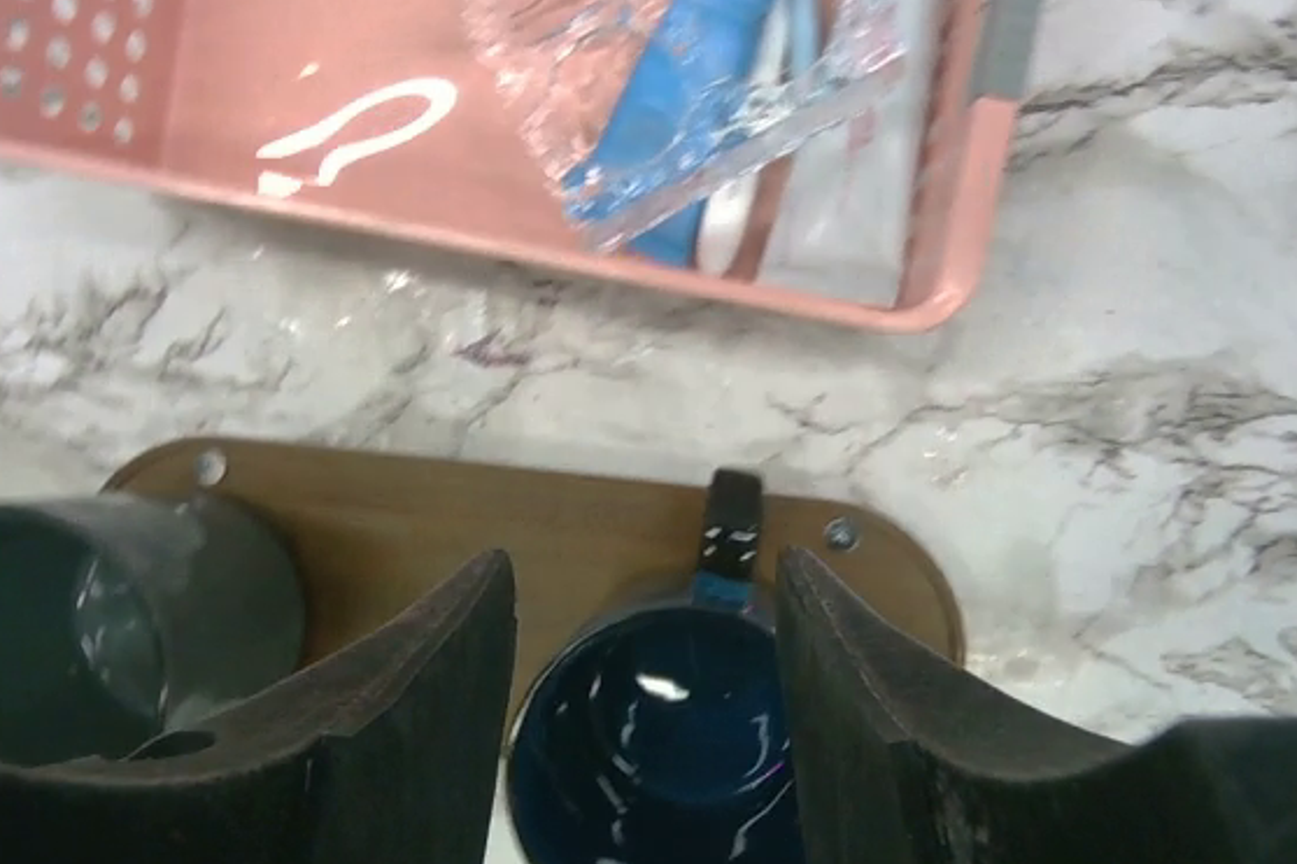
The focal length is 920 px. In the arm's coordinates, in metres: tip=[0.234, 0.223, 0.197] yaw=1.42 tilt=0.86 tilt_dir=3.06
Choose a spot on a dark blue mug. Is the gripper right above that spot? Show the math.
Dark blue mug: pixel (650, 762)
Spot straight below the gripper: (705, 507)
Offset right in the image ≈ -0.017 m
Offset up in the image ≈ -0.079 m
Image right, in the arm's axes = (cos(yaw), sin(yaw)) = (cos(1.42), sin(1.42)) = (0.150, 0.989)
Image up, in the arm's axes = (-sin(yaw), cos(yaw)) = (-0.989, 0.150)
Move = offset right × image right + offset up × image up = -0.017 × (0.150, 0.989) + (-0.079) × (-0.989, 0.150) = (0.076, -0.029) m
New position = tip + move = (0.234, 0.223) + (0.076, -0.029) = (0.310, 0.194) m
Distance to move = √(0.076² + (-0.029)²) = 0.081 m
Lined up (within 0.02 m)? 0.081 ≥ 0.02, so no
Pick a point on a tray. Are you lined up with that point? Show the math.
Tray: pixel (250, 50)
Spot straight below the gripper: (705, 507)
Offset right in the image ≈ -0.164 m
Offset up in the image ≈ 0.168 m
Image right, in the arm's axes = (cos(yaw), sin(yaw)) = (cos(1.42), sin(1.42)) = (0.150, 0.989)
Image up, in the arm's axes = (-sin(yaw), cos(yaw)) = (-0.989, 0.150)
Move = offset right × image right + offset up × image up = -0.164 × (0.150, 0.989) + 0.168 × (-0.989, 0.150) = (-0.191, -0.137) m
New position = tip + move = (0.234, 0.223) + (-0.191, -0.137) = (0.043, 0.086) m
Distance to move = √((-0.191)² + (-0.137)²) = 0.235 m
Lined up (within 0.02 m)? 0.235 ≥ 0.02, so no
